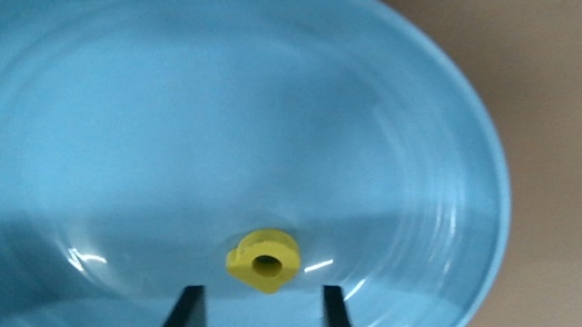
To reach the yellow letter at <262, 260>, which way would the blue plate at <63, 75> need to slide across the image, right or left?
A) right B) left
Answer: A
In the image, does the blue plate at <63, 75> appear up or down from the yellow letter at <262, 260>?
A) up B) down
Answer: A
